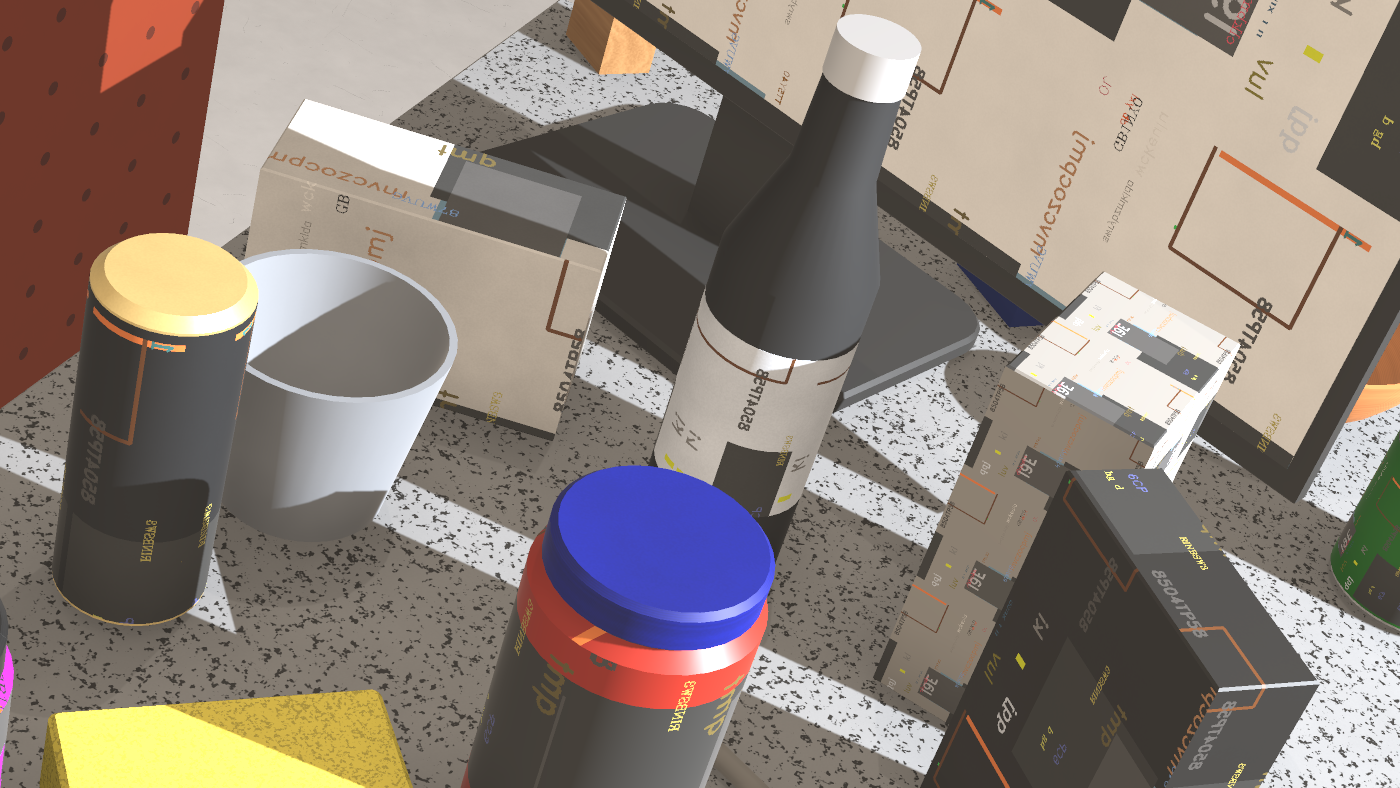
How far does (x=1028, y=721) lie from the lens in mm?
737

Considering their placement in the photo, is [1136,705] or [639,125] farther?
[639,125]

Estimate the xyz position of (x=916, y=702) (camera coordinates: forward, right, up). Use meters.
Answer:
(0.856, 0.082, -0.116)

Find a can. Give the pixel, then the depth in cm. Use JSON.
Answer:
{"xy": [152, 426], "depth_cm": 72.5}

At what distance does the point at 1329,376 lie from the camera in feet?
2.817

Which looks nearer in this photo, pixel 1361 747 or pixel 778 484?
pixel 778 484

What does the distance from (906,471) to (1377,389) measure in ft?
0.743

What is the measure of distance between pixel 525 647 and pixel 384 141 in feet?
1.014

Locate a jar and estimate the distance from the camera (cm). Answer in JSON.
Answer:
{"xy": [626, 637], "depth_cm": 64.4}

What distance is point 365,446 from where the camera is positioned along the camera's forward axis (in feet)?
2.648

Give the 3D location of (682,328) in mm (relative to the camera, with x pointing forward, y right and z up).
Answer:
(999, -8, 29)

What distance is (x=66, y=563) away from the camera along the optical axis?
770 millimetres

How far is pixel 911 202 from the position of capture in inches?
38.27

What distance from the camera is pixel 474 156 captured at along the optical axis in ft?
3.016

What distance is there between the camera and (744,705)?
83.2 cm

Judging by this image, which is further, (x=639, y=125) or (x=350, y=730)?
(x=639, y=125)

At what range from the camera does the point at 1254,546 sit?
0.999 m

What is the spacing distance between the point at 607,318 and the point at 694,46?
5.26 inches

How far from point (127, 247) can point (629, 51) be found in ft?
1.635
